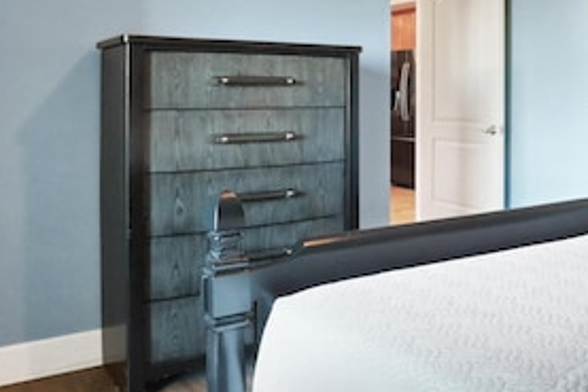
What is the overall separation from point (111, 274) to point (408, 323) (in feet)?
6.02

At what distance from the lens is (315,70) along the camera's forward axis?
8.85ft

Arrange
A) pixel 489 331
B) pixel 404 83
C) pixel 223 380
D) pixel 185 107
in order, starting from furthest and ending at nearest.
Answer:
pixel 404 83 > pixel 185 107 > pixel 223 380 > pixel 489 331

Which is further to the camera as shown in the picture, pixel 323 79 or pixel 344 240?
pixel 323 79

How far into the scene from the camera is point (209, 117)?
8.31 ft

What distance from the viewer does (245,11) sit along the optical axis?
304 cm

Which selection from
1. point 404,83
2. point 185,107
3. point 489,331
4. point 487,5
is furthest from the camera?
point 404,83

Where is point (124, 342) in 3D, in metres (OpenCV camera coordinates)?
(-0.57, 0.50, 2.58)

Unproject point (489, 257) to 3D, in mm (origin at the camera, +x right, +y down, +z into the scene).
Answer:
(461, 145, 1543)

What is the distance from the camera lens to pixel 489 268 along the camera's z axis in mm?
1442

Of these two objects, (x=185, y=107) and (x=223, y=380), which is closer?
(x=223, y=380)

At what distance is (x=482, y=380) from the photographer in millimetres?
916

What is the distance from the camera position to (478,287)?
131cm

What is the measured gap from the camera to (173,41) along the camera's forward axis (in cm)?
242

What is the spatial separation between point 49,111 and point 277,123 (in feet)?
2.87

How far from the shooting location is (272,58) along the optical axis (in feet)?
8.57

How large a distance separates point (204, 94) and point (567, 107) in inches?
90.3

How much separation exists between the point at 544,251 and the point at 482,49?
9.53ft

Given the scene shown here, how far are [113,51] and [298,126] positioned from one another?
0.74 metres

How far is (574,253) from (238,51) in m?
1.50

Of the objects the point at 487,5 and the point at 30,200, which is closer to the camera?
the point at 30,200

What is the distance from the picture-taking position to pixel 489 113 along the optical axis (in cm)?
420

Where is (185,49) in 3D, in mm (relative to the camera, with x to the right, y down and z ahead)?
(-381, -534, 2455)
